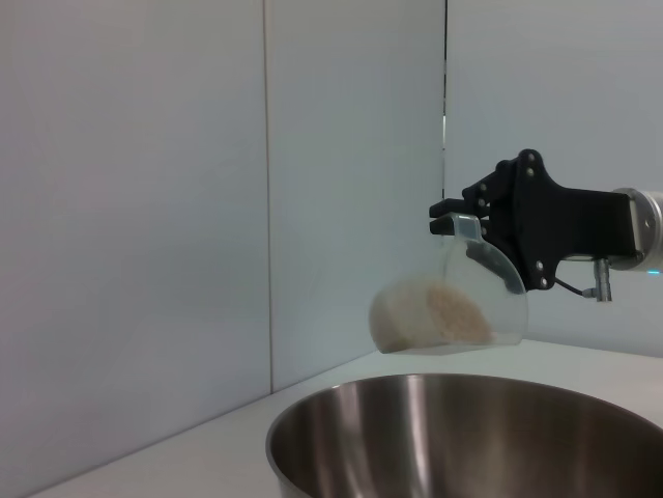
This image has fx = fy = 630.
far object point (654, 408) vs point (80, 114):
Point (654, 408)
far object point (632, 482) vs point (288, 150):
Point (288, 150)
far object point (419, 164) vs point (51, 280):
Point (419, 164)
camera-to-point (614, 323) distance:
84.9 cm
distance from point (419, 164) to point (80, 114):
53.2 cm
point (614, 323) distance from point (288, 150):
50.2 cm
